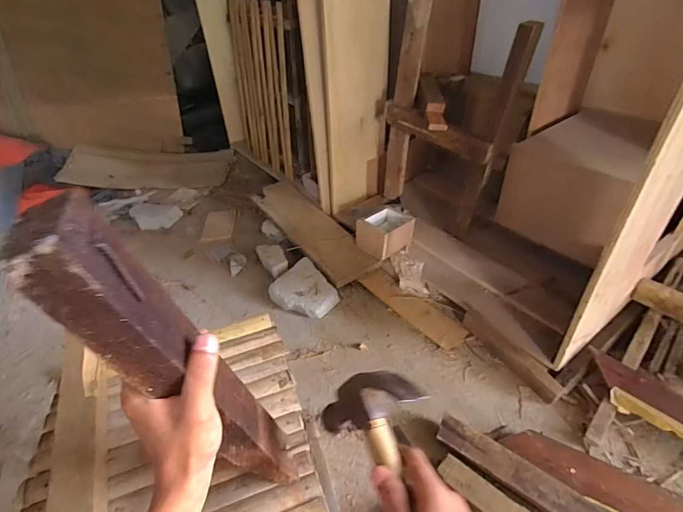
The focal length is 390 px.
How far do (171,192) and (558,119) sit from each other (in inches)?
67.58

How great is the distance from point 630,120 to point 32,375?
2035 mm

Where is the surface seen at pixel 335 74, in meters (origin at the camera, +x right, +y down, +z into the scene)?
(-0.023, -0.594, 1.288)

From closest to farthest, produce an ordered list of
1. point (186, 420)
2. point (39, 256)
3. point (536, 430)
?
point (39, 256)
point (186, 420)
point (536, 430)

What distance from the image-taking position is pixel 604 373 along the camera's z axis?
37.83 inches

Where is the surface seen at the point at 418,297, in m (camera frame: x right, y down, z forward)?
(0.238, 0.133, 1.267)

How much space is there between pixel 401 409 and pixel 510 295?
1.545 ft

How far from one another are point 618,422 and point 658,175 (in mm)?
554

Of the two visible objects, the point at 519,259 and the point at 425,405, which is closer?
the point at 425,405

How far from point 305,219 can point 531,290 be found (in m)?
0.793

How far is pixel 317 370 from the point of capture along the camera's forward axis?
1.083 metres

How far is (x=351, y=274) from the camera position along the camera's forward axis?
1354mm

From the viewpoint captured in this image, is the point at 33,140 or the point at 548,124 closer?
the point at 548,124

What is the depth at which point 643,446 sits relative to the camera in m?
0.896

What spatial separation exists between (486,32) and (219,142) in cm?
152.0

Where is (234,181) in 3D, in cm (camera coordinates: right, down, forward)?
(-54.3, -37.7, 194.0)

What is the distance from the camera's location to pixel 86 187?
1962 millimetres

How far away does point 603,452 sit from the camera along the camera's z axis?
0.892m

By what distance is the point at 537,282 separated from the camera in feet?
3.855

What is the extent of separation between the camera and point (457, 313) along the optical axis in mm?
1194

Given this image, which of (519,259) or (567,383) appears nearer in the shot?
(567,383)

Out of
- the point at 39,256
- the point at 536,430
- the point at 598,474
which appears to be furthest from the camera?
the point at 536,430

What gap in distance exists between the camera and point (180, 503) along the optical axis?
0.290 meters
